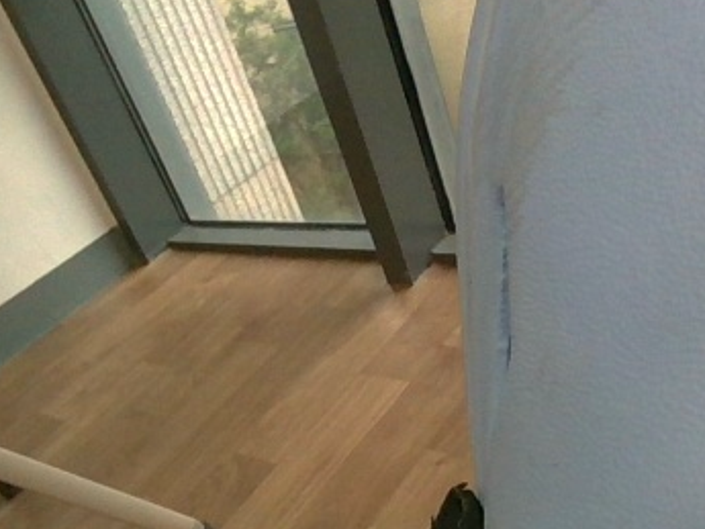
(1) Please tell me whether the spot at pixel 238,476 or the spot at pixel 646,242 is farther from the camera.
Solution: The spot at pixel 238,476
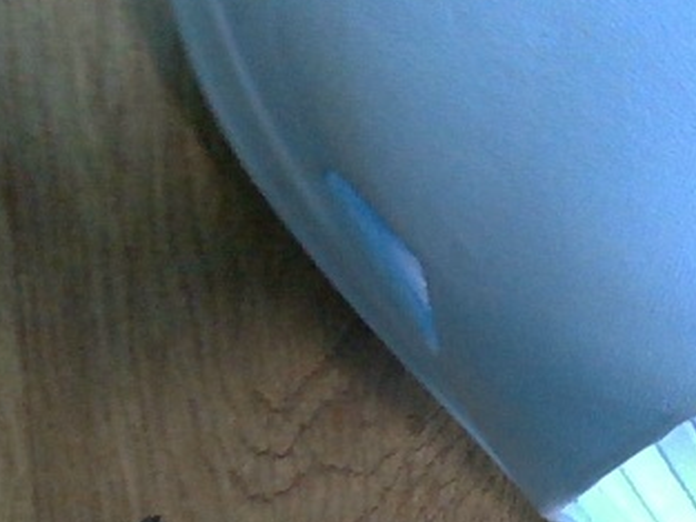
(2) Please tell me whether the spot at pixel 321,3 or the spot at pixel 339,369 is farther from the camera.
Solution: The spot at pixel 339,369
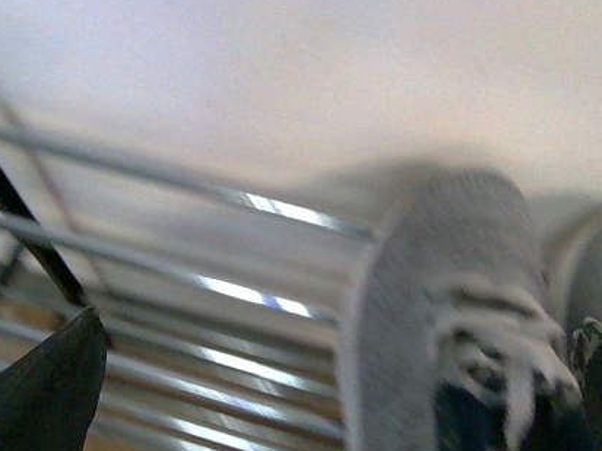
(3) Please tell me whether the spot at pixel 240,137 or the spot at pixel 9,387 is farther from the camera.
Solution: The spot at pixel 240,137
